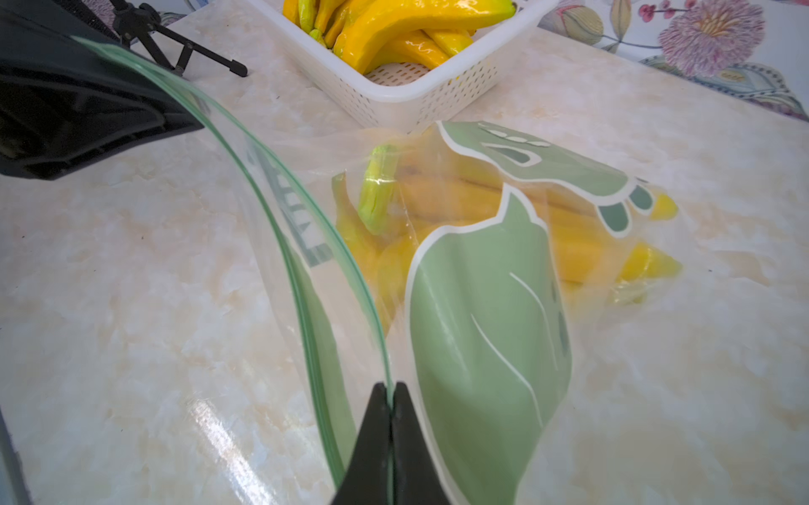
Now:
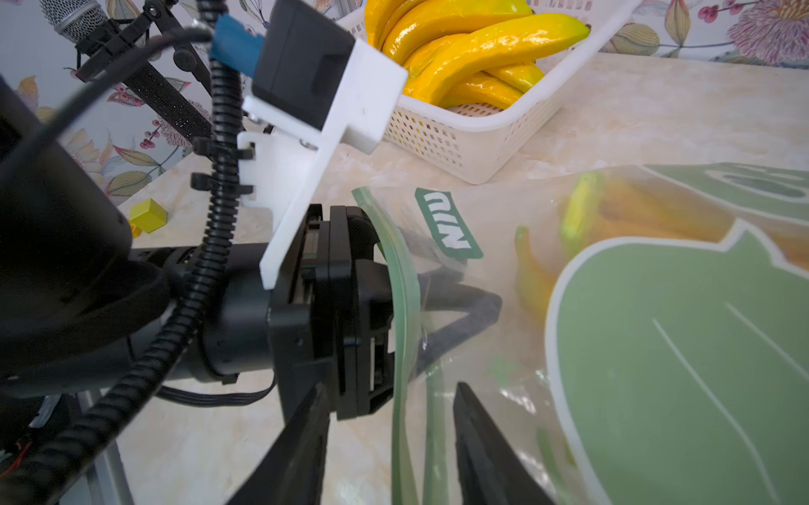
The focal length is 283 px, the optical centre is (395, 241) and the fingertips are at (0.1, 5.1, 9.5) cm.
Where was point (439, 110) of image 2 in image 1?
[349, 71]
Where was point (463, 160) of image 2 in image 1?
[381, 126]
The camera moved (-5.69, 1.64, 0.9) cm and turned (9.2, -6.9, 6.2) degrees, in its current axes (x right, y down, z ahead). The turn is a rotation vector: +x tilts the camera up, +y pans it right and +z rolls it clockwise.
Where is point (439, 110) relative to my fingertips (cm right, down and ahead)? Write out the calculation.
In image 1: (349, 71)
Lens distortion: small
Without the rotation = (349, 71) rotated by (-9.2, 6.9, -6.2) degrees = (372, 133)
Shift in x = 372 - 439 = -67 px
Pixels from centre = 372 - 395 = -23 px
Depth = (focal length × move right - pixels from centre × move ahead) / shift = (283 × (-5.69) - (-23) × 0.9) / (-67) = (-1610.27 - (-20.7)) / (-67) = -1589.57 / (-67) = 23.7 cm
Right of the camera ≈ 3.7 cm
Down from the camera ≈ -10.2 cm
From the fingertips = (right, down, depth) - fingertips = (3.7, -10.2, 23.7) - (0.1, 5.1, 9.5) = (3.6, -15.3, 14.2) cm
If I closed now, would that point be between the fingertips? no
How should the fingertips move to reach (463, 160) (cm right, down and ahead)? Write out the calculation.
In image 1: (381, 126)
Lens distortion: small
Without the rotation = (381, 126) rotated by (-9.2, 6.9, -6.2) degrees = (406, 176)
Shift in x = 406 - 463 = -57 px
Pixels from centre = 406 - 395 = 11 px
Depth = (focal length × move right - pixels from centre × move ahead) / shift = (283 × (-5.69) - 11 × 0.9) / (-57) = (-1610.27 - 9.9) / (-57) = -1620.17 / (-57) = 28.4 cm
Right of the camera ≈ 6.9 cm
Down from the camera ≈ -7.6 cm
From the fingertips = (right, down, depth) - fingertips = (6.9, -7.6, 28.4) - (0.1, 5.1, 9.5) = (6.8, -12.7, 18.9) cm
If I closed now, would that point be between the fingertips? no
